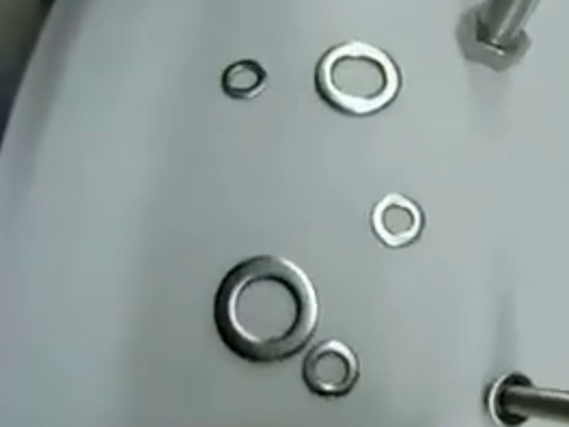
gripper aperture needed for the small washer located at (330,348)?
Approximately 0.7 inches
